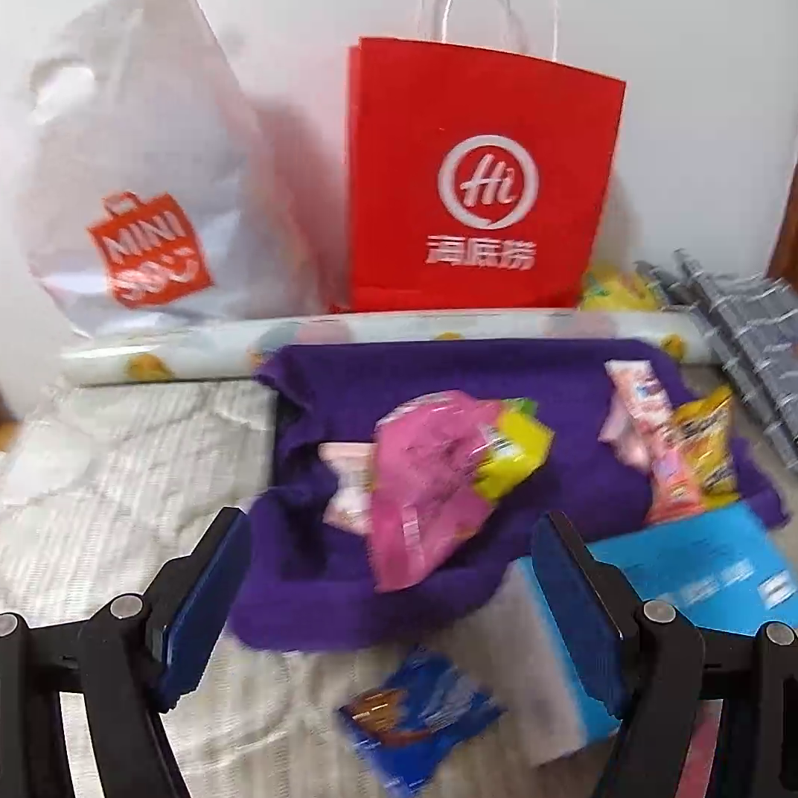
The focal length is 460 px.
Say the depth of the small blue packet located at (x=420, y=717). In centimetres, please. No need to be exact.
16 centimetres
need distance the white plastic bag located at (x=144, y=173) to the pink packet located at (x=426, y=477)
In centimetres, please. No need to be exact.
28 centimetres
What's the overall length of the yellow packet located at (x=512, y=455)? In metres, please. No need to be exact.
0.04 metres
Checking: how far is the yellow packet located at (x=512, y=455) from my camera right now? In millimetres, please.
201 millimetres
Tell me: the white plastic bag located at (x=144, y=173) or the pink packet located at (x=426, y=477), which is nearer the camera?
the pink packet
